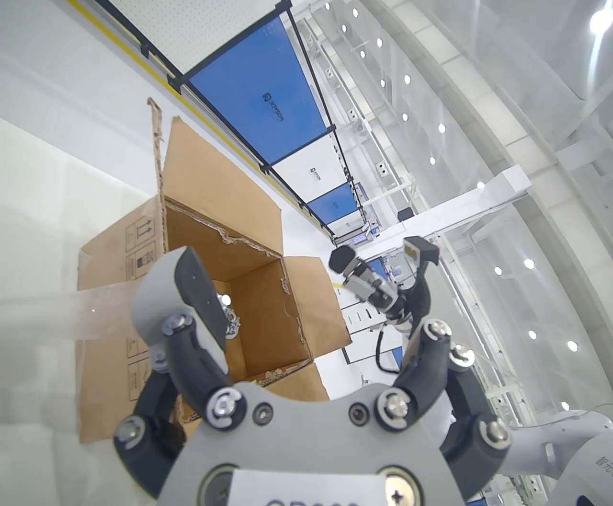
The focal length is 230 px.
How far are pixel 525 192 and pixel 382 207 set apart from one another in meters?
3.142

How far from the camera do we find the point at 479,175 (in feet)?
16.366

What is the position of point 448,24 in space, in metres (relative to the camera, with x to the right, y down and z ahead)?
(2.957, -4.964, 4.486)

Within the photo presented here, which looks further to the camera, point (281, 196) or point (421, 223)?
point (421, 223)

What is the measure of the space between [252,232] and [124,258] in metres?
0.207

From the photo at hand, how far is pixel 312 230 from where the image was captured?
14.422 ft

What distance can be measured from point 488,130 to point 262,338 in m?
6.003

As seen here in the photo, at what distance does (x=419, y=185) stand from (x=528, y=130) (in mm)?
2538

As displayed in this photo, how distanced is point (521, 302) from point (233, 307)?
23.199 feet

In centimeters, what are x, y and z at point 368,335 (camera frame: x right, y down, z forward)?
(76.0, 109.7, 305.1)

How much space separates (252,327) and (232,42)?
226.3 cm

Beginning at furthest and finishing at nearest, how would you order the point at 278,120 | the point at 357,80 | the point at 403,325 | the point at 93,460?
the point at 357,80 > the point at 278,120 > the point at 403,325 > the point at 93,460

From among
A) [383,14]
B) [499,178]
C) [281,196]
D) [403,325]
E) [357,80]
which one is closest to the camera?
[403,325]

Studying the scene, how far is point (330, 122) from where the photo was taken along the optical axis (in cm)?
274.4

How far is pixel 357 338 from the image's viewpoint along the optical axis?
3114 mm

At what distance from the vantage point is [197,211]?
0.305 meters

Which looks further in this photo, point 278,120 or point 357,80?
point 357,80

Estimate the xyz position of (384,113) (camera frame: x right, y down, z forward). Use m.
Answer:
(2.161, -4.162, 6.680)

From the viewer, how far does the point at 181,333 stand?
7.5 centimetres

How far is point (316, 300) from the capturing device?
1.716 feet

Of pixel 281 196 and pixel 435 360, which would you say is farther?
pixel 281 196

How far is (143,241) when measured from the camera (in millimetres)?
240

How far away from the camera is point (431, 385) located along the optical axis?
6.6 cm
